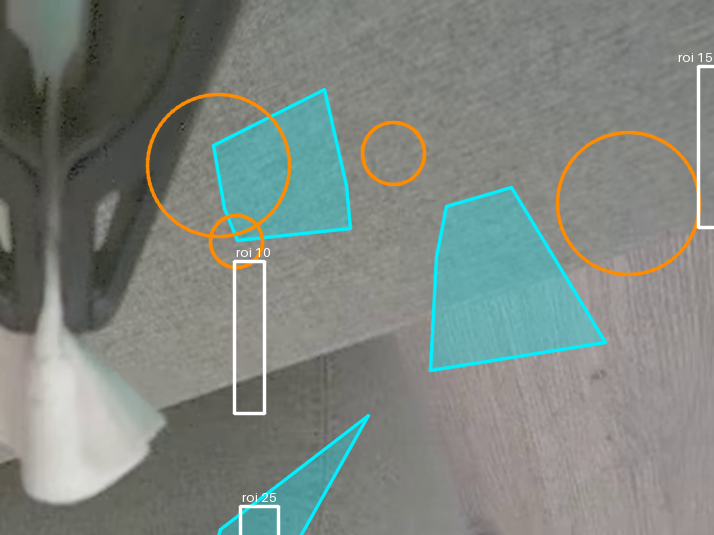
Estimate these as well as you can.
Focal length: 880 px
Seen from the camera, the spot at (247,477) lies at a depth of 37 centimeters.
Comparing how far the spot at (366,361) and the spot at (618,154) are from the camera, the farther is the spot at (366,361).
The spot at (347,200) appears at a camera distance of 22 centimeters.
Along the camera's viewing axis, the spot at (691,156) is 24 centimeters out.
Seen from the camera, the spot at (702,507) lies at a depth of 87 centimeters.
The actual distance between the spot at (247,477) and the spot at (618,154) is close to 21 centimeters.
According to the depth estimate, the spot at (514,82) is 21 centimeters from the camera.
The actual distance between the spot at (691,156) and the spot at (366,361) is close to 24 centimeters.
